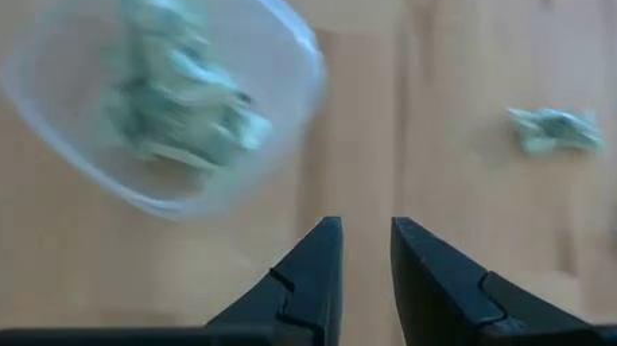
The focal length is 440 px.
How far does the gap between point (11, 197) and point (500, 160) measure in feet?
0.70

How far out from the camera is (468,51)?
0.22 metres

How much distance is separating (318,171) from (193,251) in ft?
0.21

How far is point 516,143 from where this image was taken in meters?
0.21

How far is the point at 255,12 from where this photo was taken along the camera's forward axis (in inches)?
6.35

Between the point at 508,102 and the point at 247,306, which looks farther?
the point at 508,102

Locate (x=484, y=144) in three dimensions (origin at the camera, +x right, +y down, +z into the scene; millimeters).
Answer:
(86, -14, 209)

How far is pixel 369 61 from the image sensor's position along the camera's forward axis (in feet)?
0.70

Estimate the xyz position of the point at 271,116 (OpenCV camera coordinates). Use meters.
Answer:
(-0.016, -0.025, 0.197)

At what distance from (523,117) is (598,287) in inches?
3.40

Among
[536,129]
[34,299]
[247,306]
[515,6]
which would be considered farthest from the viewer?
[515,6]

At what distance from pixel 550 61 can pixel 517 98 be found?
3.2cm

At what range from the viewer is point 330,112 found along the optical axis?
20.5 centimetres

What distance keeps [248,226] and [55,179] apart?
0.265 ft

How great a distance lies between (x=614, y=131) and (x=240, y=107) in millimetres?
191

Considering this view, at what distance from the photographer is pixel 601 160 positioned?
0.21 metres

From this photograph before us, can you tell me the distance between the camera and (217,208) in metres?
0.19

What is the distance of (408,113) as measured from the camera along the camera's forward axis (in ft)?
0.69

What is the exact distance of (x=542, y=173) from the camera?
208 mm

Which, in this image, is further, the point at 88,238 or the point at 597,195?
the point at 597,195

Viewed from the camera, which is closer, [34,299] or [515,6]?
[34,299]

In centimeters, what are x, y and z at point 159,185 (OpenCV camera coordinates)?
(-6.2, 0.5, 18.8)

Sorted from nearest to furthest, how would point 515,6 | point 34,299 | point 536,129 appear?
point 34,299
point 536,129
point 515,6
